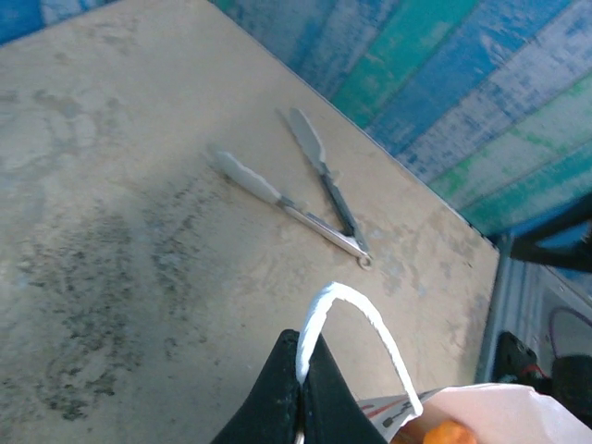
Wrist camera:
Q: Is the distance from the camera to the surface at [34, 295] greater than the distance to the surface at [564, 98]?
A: no
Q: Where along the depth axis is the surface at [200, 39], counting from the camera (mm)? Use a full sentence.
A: The distance between the lens and the surface at [200, 39] is 528 mm.
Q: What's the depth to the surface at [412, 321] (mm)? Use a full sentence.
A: The scene depth at the surface at [412, 321] is 481 mm.
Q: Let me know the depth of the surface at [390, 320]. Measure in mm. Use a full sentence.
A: The surface at [390, 320] has a depth from the camera of 467 mm.
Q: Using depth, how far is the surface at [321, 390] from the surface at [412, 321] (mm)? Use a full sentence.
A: In the real scene, the surface at [321, 390] and the surface at [412, 321] are separated by 456 mm, point to point.
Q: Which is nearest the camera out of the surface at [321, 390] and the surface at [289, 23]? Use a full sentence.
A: Looking at the surface at [321, 390] and the surface at [289, 23], the camera sits closer to the surface at [321, 390].
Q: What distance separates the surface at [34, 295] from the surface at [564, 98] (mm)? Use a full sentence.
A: From the surface at [34, 295] to the surface at [564, 98] it is 655 mm.
